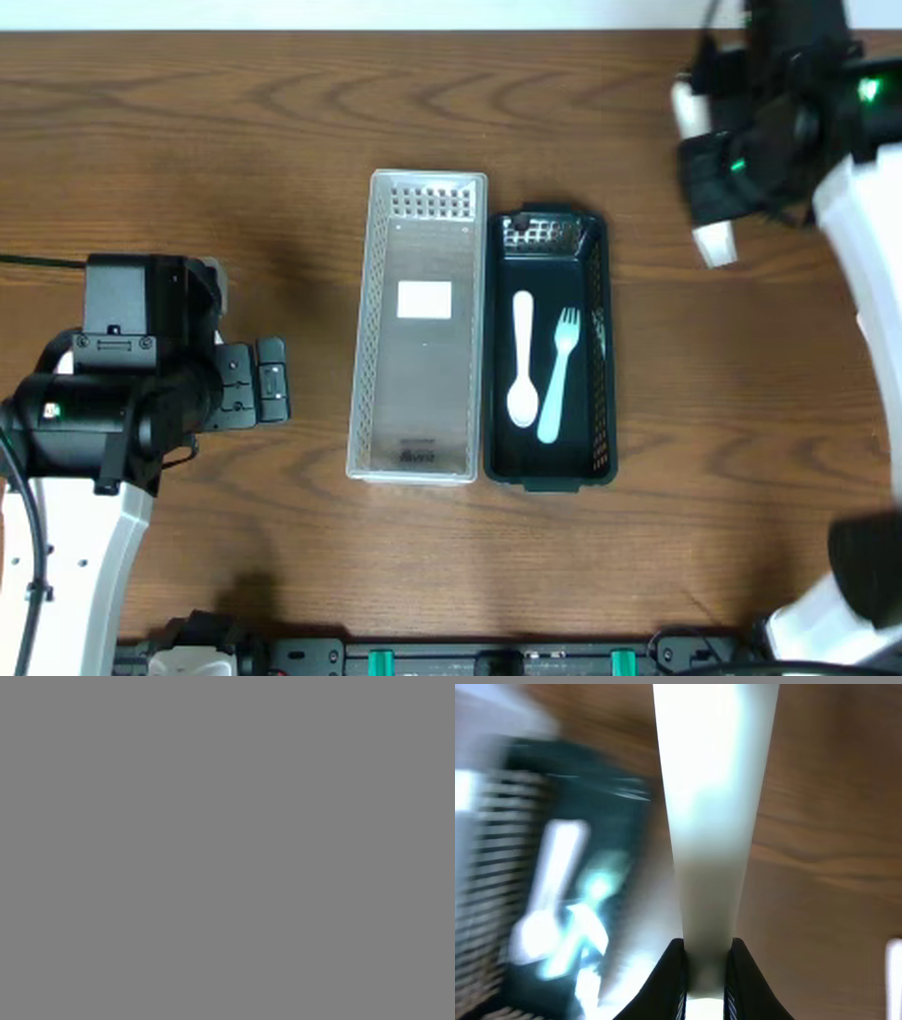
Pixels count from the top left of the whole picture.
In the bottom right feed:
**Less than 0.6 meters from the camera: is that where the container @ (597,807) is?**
yes

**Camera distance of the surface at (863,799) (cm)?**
30.7 centimeters

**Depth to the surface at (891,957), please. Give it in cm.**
31.7 centimeters

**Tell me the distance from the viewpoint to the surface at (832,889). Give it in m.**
0.319 meters

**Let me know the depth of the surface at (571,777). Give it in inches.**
13.1 inches

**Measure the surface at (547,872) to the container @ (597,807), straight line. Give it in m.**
0.090 meters

